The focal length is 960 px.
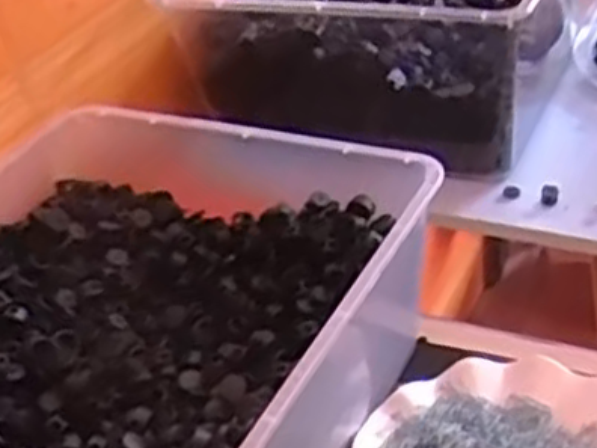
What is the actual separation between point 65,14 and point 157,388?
0.933 ft

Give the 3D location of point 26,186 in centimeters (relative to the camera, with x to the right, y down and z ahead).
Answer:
(-18.5, -2.5, 70.9)

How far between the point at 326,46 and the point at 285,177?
0.112m

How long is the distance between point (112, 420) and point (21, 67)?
0.849 feet

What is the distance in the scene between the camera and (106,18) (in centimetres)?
75.6

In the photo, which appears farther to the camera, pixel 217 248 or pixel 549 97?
pixel 549 97

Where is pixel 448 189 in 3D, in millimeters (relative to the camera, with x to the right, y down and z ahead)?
(114, -27, 719)

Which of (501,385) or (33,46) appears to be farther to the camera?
(33,46)

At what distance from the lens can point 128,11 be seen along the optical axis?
77.2 centimetres

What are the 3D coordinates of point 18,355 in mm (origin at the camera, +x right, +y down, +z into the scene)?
(-171, 83, 629)

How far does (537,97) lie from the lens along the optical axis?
2.743 feet

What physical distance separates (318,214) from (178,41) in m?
0.228

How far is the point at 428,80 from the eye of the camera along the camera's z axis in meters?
0.716

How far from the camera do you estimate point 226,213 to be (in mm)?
731

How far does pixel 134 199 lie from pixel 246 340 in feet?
0.542

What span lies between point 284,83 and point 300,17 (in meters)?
0.058

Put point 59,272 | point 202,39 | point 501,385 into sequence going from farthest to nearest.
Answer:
point 202,39
point 59,272
point 501,385

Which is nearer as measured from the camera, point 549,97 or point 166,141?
point 166,141

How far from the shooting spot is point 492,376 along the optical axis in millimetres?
605

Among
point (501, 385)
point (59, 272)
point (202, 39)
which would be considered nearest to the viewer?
point (501, 385)

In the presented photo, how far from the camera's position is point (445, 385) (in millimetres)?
606

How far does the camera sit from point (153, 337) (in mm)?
677

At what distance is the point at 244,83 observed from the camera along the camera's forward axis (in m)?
0.788
